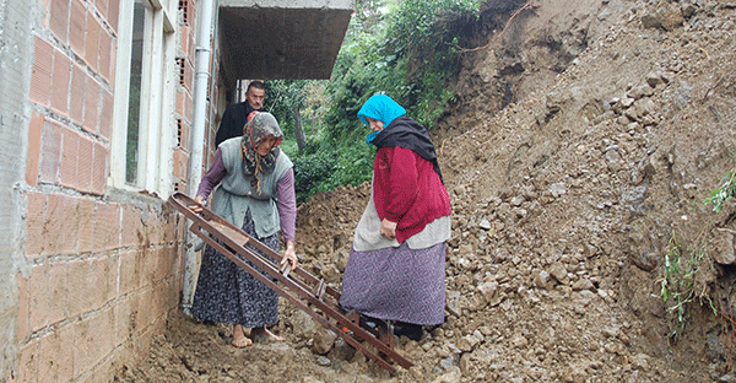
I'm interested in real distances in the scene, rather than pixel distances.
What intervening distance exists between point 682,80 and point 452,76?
416 centimetres

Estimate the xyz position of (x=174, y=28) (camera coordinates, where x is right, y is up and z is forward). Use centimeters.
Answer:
(-131, 110, 381)

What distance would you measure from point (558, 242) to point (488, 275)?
1.93ft

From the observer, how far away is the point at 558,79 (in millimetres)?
7004

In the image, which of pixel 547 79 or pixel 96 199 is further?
pixel 547 79

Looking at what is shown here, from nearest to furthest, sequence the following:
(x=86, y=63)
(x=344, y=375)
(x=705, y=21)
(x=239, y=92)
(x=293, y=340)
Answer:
(x=86, y=63), (x=344, y=375), (x=293, y=340), (x=705, y=21), (x=239, y=92)

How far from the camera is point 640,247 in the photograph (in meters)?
3.70

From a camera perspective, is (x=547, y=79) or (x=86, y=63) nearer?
(x=86, y=63)

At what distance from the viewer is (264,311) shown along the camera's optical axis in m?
3.97

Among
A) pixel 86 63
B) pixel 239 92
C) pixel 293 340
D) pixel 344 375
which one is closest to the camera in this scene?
pixel 86 63

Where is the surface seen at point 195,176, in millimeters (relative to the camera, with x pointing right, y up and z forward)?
(-1331, 118, 4332)

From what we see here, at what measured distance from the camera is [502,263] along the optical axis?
4469mm

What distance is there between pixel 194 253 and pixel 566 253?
2816mm

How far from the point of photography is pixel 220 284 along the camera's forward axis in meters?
3.85

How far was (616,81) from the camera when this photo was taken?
573cm

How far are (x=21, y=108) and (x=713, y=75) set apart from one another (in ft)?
16.8

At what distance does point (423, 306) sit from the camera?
379cm

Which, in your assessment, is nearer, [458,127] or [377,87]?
[458,127]

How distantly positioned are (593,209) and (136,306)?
11.0 feet

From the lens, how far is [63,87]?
191 centimetres

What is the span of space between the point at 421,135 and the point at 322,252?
3.56 metres

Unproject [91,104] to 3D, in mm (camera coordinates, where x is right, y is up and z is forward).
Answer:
(-1083, 339, 2197)

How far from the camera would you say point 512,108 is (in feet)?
24.5
